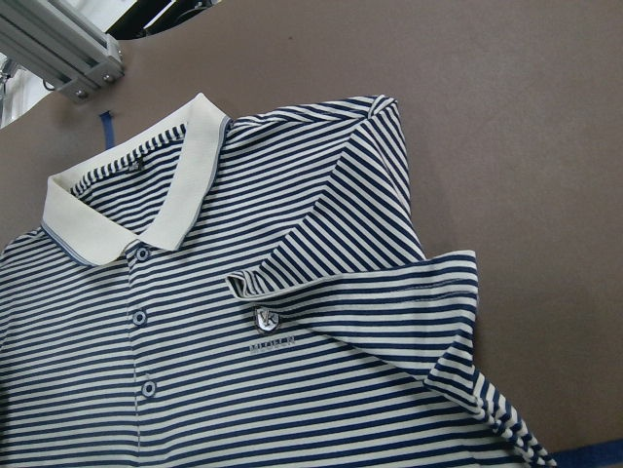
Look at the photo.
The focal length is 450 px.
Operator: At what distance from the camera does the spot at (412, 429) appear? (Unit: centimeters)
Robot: Maybe 24.3 centimeters.
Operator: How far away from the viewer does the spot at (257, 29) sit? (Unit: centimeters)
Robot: 37.6 centimeters or so.
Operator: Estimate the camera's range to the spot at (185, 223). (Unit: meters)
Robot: 0.336 meters.
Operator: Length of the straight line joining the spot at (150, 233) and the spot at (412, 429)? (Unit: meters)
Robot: Somewhere around 0.233 meters.
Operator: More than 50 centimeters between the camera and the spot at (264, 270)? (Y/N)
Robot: N
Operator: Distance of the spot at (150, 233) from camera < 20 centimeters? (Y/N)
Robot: N
